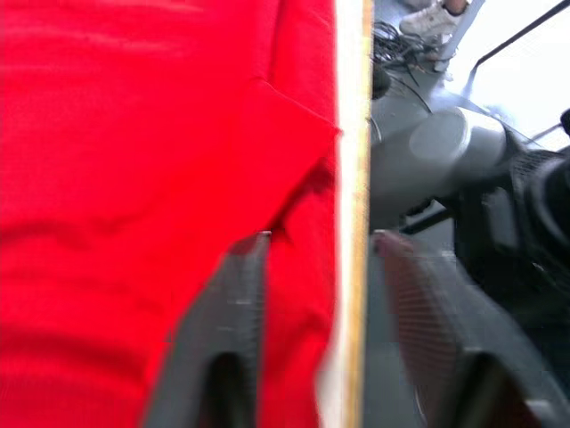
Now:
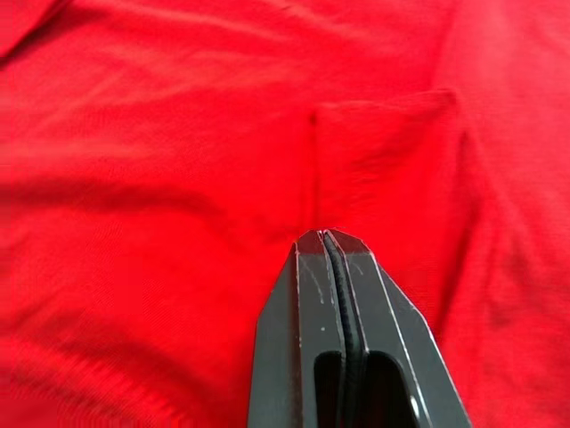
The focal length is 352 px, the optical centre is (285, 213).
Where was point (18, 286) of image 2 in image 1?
out of view
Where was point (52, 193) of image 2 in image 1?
out of view
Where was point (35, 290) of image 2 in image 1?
out of view
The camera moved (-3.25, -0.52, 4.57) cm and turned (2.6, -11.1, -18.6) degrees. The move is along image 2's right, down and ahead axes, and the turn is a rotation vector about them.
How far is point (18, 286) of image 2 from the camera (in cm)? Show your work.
Match in image 1: out of view, so can't triangulate
Estimated depth: about 9.2 cm
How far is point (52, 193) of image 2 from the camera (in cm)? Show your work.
Match in image 1: out of view, so can't triangulate
Estimated depth: about 10.7 cm
